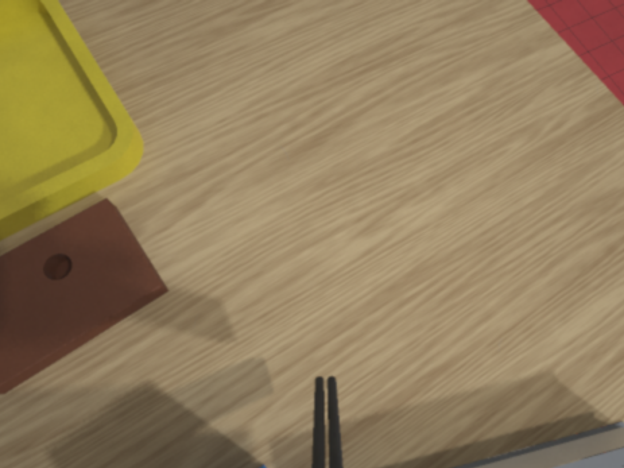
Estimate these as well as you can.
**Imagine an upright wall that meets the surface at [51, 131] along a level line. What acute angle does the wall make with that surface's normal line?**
Roughly 0°.

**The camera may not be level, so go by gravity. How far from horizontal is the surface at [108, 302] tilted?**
Roughly 0°.

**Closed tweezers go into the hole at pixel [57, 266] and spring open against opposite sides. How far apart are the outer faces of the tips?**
Roughly 1.1 cm.

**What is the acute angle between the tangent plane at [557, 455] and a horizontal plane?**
Roughly 89°.

